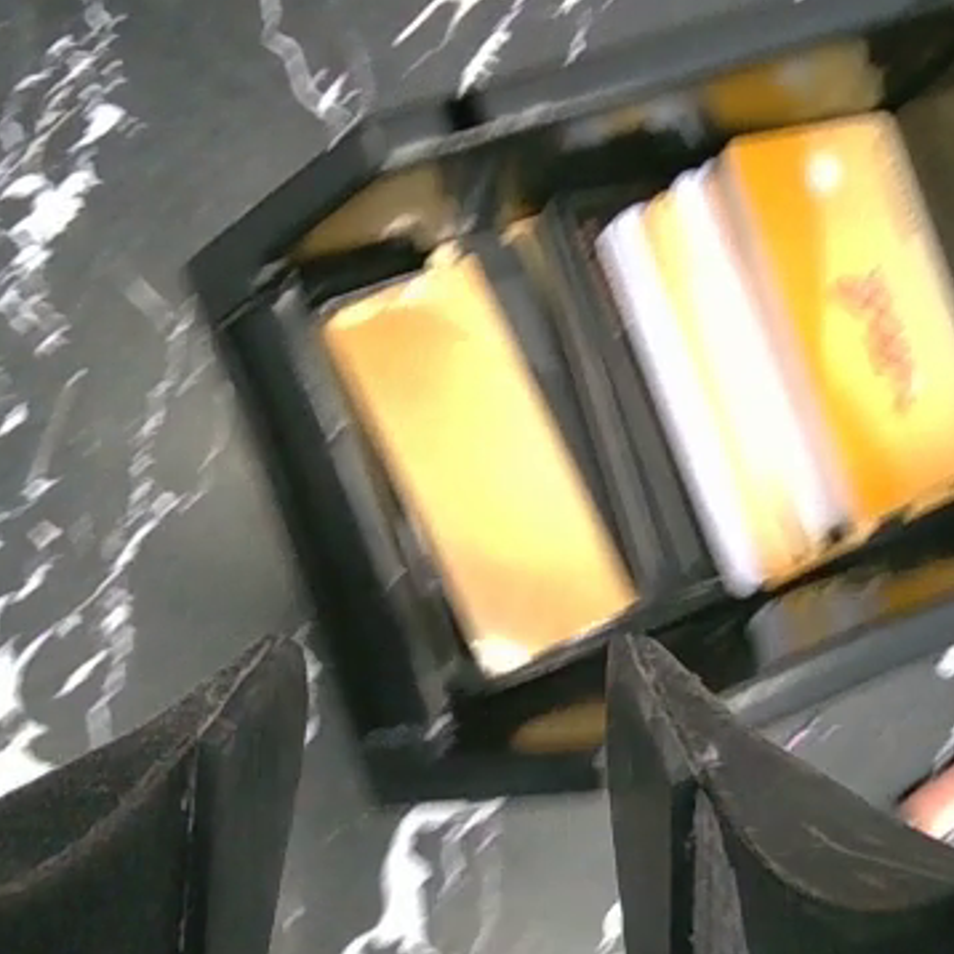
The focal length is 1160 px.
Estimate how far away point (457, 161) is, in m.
0.20
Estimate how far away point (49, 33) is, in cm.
26.2
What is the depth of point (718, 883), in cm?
7.5
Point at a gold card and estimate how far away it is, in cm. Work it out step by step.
Location: (446, 403)
Opposite edges: (392, 285), (563, 640)
Apparent span = sqrt((563 - 392)^2 + (640 - 285)^2) = 394 px
Real span ≈ 8.6 cm
Distance from the camera = focal length * real span / apparent span = 1160 * 8.6 / 394 = 25.3 cm
